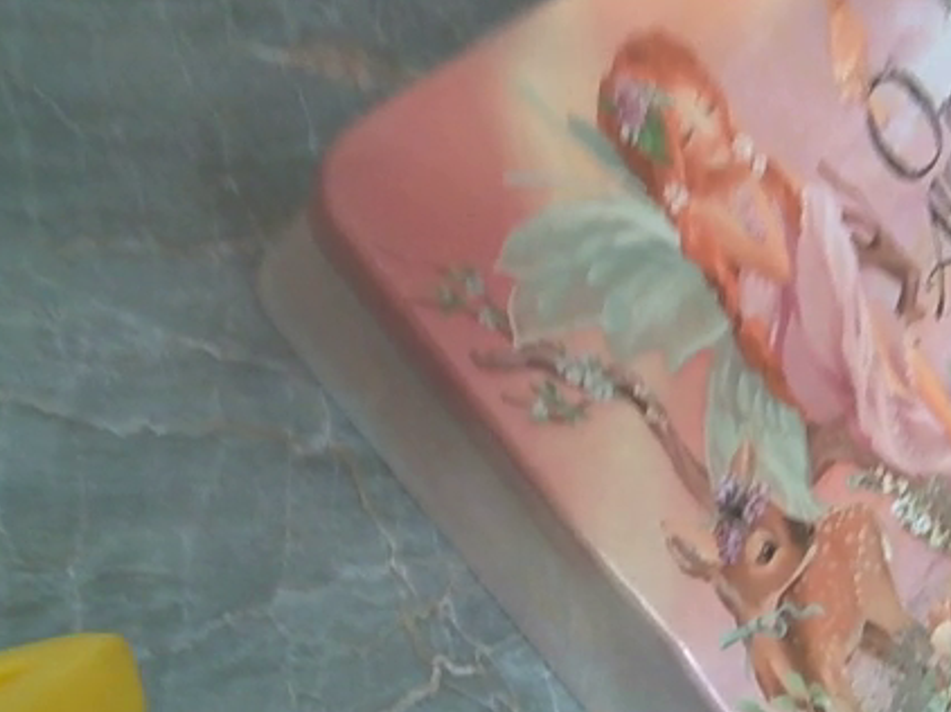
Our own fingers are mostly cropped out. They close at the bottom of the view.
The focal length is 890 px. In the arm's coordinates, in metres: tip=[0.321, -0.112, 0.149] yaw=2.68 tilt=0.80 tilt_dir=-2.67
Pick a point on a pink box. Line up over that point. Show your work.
Pink box: at (758, 294)
Spot straight below the gripper: (281, 581)
Offset right in the image ≈ 0.076 m
Offset up in the image ≈ 0.060 m
Image right, in the arm's axes = (cos(yaw), sin(yaw)) = (cos(2.68), sin(2.68)) = (-0.895, 0.445)
Image up, in the arm's axes = (-sin(yaw), cos(yaw)) = (-0.445, -0.895)
Move = offset right · image right + offset up · image up = 0.076 · (-0.895, 0.445) + 0.060 · (-0.445, -0.895) = (-0.095, -0.020) m
Target = tip + move = (0.321, -0.112) + (-0.095, -0.020) = (0.226, -0.132) m
Distance to move = √((-0.095)² + (-0.020)²) = 0.097 m
Lined up before the move (within 0.02 m)? 0.097 ≥ 0.02, so no
